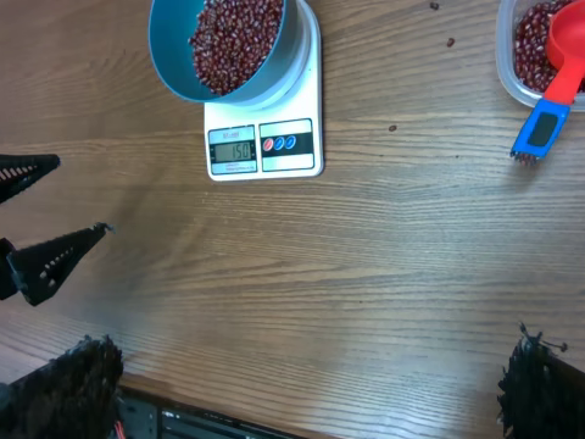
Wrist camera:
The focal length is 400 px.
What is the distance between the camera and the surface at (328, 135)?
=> Around 444 mm
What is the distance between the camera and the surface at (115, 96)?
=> Around 601 mm
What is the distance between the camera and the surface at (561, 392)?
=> Around 72 mm
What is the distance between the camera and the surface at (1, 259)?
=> Around 363 mm
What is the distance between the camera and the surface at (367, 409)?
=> Around 424 mm
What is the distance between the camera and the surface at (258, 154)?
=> Around 466 mm
